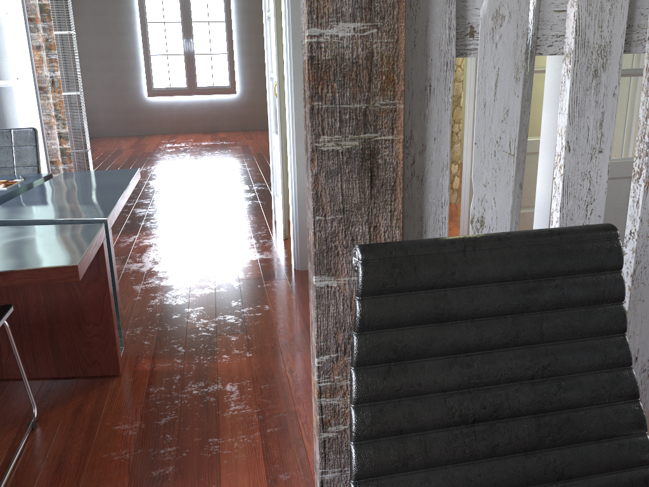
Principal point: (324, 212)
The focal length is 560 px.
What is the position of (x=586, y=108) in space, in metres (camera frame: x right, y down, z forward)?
(0.54, -0.21, 1.16)

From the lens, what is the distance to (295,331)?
273 centimetres

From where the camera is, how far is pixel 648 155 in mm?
1214

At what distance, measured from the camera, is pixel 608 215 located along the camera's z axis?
9.97 feet

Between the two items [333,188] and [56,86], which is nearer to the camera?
[333,188]

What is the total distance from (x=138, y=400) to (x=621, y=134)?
11.5ft

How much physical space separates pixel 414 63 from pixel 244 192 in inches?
185

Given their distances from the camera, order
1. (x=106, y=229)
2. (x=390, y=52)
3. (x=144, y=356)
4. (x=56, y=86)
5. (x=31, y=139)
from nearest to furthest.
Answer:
(x=390, y=52) → (x=106, y=229) → (x=144, y=356) → (x=31, y=139) → (x=56, y=86)

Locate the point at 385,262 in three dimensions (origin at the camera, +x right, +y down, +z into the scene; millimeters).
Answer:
(86, 71, 788)

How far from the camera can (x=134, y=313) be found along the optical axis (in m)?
2.97

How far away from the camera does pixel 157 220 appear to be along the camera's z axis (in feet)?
15.5

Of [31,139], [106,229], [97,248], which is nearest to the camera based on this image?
[97,248]

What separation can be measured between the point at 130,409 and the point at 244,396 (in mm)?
433

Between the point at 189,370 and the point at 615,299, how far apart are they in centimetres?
194

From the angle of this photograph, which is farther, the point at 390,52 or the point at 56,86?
the point at 56,86

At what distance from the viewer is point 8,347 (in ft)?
7.65

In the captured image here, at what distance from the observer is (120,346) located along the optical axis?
2.49 m

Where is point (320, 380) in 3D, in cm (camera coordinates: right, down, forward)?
(-1, 34, 115)

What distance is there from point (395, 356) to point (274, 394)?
1.54m

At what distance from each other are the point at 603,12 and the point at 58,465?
6.67 feet

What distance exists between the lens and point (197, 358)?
2509 mm

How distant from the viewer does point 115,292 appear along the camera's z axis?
242 cm

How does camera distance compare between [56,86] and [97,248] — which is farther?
[56,86]
